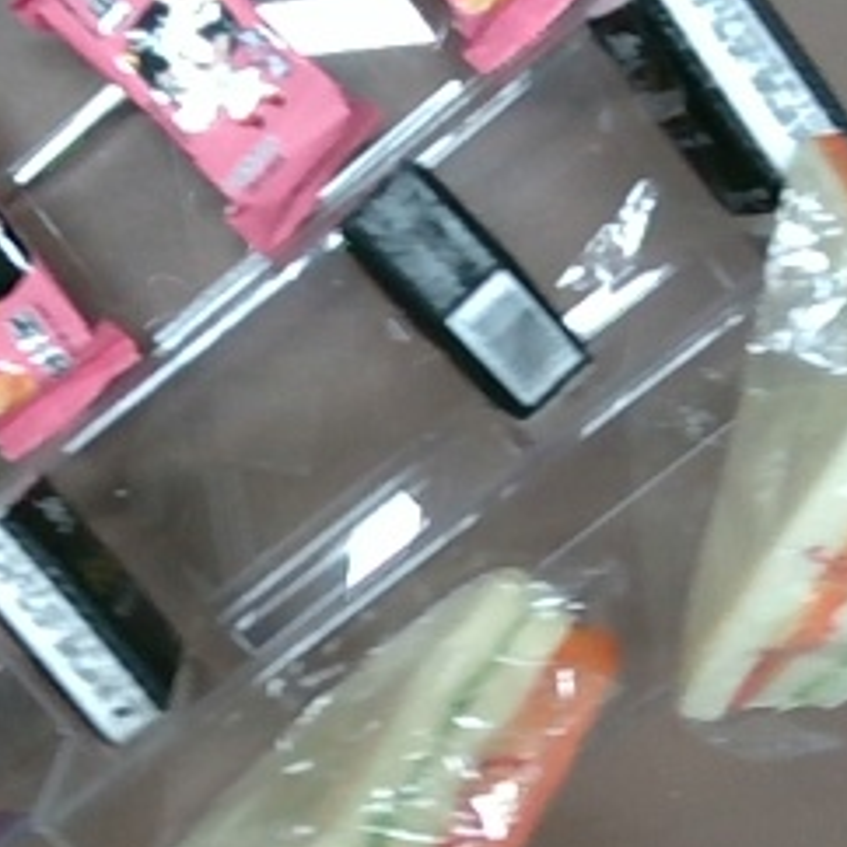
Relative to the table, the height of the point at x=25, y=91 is 0.000 m.
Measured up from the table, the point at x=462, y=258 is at 0.139 m.
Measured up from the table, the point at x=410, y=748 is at 0.196 m.
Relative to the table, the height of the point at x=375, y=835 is 0.216 m.
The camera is 0.502 m above the table.
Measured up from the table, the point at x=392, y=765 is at 0.200 m.
